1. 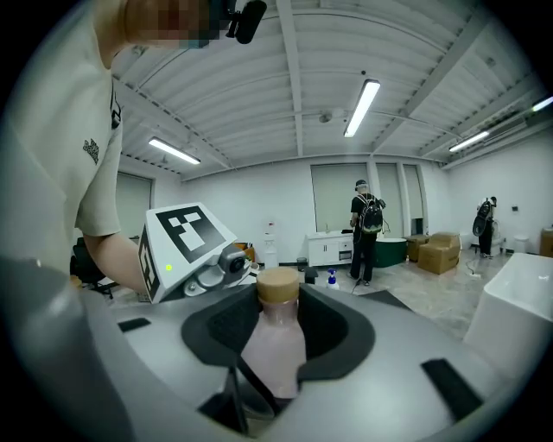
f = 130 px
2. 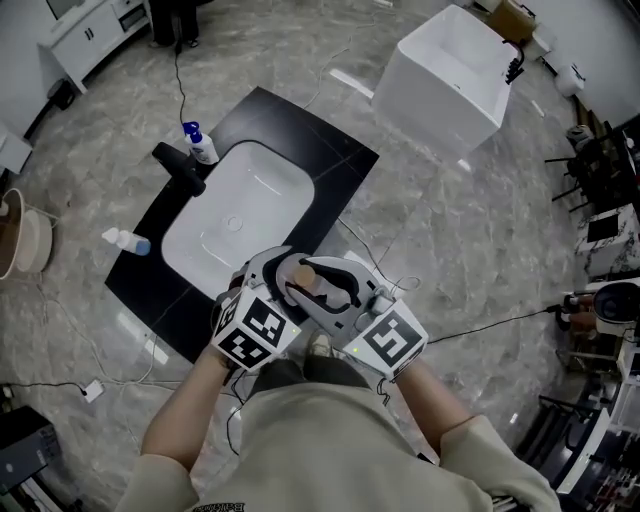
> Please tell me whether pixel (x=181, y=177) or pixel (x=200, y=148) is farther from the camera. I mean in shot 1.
pixel (x=181, y=177)
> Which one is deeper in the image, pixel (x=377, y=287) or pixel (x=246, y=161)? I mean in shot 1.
pixel (x=246, y=161)
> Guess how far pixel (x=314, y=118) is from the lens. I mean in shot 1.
6.6 ft
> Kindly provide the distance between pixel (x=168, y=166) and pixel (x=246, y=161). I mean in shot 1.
8.0 ft
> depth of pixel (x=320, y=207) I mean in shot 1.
10.8 ft
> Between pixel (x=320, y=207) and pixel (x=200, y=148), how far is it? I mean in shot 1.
10.4 ft
